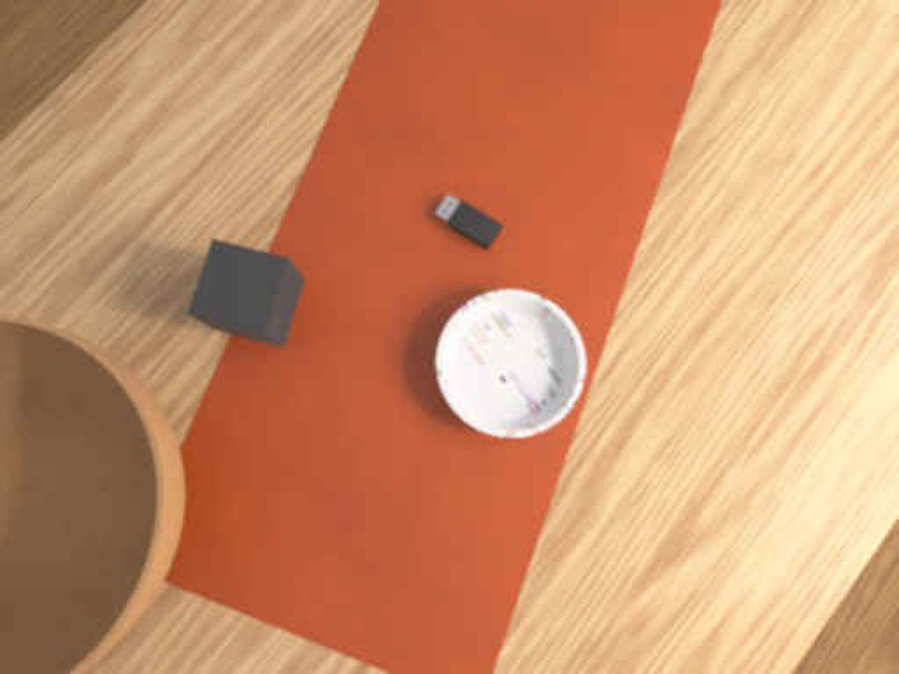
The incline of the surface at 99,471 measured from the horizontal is 0 degrees.
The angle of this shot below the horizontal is 79 degrees.
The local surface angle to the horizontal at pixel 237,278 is 0 degrees.
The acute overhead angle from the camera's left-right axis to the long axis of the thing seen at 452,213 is 33 degrees.
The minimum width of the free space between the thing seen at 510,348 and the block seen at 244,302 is 9 centimetres.
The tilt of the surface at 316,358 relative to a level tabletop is 0 degrees.
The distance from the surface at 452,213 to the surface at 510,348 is 9 centimetres.
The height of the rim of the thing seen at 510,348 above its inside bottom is 1 centimetre.
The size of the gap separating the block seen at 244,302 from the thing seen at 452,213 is 9 centimetres.
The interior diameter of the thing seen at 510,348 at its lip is 8 centimetres.
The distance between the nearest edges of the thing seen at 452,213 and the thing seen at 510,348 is 3 centimetres.
